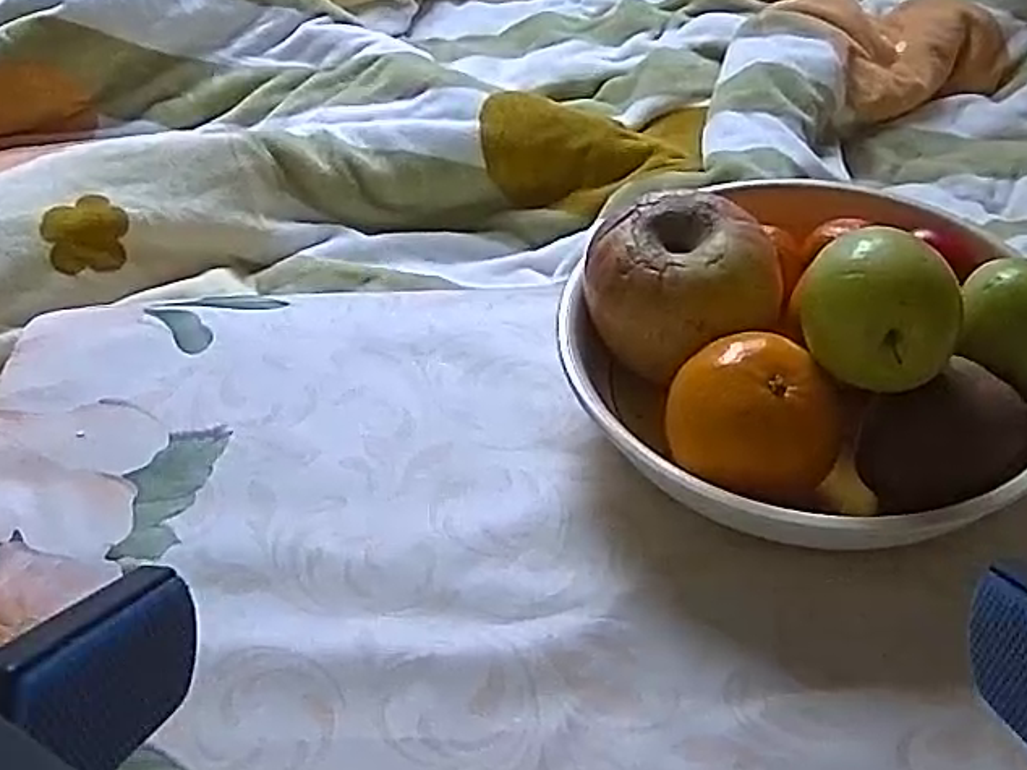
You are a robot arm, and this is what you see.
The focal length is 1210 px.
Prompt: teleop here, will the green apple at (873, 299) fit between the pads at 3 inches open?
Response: Yep

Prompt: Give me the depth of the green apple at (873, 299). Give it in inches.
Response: About 14.7 inches

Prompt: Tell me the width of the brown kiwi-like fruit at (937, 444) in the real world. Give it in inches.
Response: About 1.6 inches

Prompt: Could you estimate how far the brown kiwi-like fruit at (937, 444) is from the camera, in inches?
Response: About 15.0 inches

